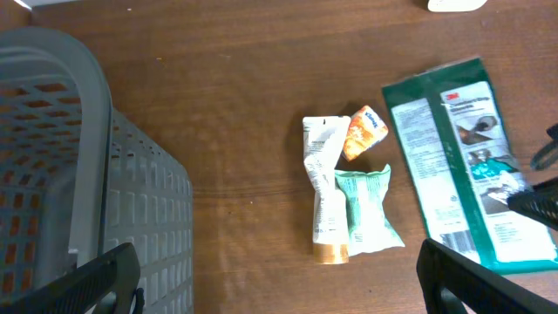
How far would my fingertips travel in a straight line to get to the orange packet @ (x=367, y=133)?

It's 35.5cm.

Still short of the grey slotted plastic basket @ (x=96, y=187) after the jaws advance 4cm straight ahead?

yes

Relative to the hand, does the teal packet @ (x=372, y=235) fall on the left or right?

Looks like right.

Is the grey slotted plastic basket @ (x=96, y=187) positioned to the left or right of the gripper in this frame?

Left, no doubt.

